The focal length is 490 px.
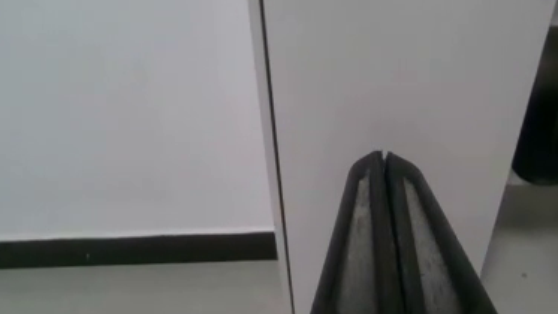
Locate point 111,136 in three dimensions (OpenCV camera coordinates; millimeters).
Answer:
(-264, -31, 839)

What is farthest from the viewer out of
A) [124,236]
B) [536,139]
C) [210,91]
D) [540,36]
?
[124,236]

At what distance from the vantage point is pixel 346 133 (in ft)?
1.563

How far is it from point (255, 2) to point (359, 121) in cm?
14.5

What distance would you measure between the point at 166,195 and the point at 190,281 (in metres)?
0.180

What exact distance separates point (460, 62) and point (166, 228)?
0.676 m

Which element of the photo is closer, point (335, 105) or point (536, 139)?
point (335, 105)

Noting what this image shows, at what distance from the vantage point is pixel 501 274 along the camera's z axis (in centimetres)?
73.5

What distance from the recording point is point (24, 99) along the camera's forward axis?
805 millimetres

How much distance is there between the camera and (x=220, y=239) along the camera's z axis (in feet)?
3.133

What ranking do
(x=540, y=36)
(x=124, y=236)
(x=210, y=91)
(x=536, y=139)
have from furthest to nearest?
(x=124, y=236)
(x=210, y=91)
(x=536, y=139)
(x=540, y=36)

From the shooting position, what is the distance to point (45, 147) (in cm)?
85.7

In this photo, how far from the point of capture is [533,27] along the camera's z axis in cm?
40.9

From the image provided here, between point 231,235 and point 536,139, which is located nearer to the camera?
point 536,139

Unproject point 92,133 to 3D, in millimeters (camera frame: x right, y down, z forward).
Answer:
(-292, -35, 837)

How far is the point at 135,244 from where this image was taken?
38.18 inches

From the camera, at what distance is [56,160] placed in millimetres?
873

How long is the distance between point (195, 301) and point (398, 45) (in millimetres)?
671

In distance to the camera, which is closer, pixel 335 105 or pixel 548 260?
pixel 335 105

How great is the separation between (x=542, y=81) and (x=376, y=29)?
0.448 m

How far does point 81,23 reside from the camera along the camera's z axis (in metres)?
0.729

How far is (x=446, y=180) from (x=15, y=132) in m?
0.678

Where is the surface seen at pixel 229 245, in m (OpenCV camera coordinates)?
(-0.091, 0.172, 0.963)
